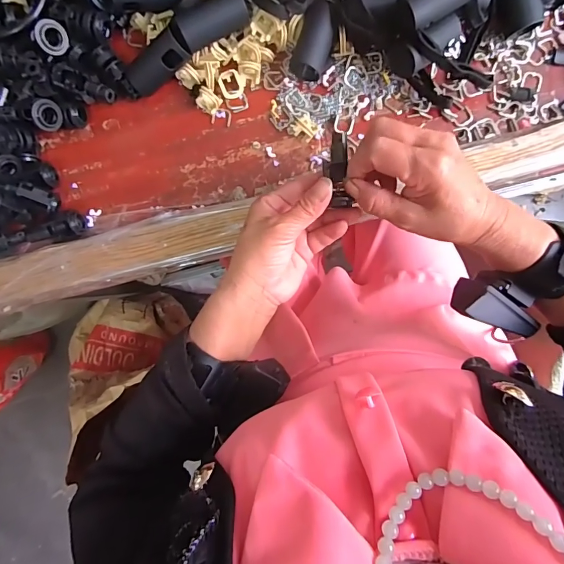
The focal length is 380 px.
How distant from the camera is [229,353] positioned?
0.30 m

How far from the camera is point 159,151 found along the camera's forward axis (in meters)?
0.39

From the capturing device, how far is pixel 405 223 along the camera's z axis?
0.883ft

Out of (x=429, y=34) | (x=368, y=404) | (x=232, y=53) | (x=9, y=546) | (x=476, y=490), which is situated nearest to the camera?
(x=476, y=490)

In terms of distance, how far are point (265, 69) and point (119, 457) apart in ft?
1.22

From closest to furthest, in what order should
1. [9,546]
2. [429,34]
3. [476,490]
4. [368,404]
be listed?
[476,490] < [368,404] < [429,34] < [9,546]

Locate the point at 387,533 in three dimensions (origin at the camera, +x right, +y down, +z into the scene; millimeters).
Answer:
(47, 112, 171)

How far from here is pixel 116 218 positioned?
1.278ft

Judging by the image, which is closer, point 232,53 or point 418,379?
point 418,379

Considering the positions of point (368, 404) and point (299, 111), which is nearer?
point (368, 404)

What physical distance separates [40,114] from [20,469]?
1.21 m

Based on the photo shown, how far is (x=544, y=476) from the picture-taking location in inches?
6.69

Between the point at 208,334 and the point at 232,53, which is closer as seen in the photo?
the point at 208,334

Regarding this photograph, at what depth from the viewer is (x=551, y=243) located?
0.887ft

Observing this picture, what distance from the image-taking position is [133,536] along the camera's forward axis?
256mm

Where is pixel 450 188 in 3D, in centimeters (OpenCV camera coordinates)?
(10.8, -5.9, 24.6)

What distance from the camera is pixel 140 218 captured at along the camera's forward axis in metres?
0.39

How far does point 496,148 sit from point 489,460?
0.984 ft

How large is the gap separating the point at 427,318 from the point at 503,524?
0.857ft

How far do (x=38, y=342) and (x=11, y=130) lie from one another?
0.87 meters

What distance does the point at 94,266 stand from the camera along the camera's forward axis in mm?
379

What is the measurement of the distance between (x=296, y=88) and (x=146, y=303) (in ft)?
2.17

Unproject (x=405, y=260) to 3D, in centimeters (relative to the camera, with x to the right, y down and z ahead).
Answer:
(15.5, -2.7, 48.3)
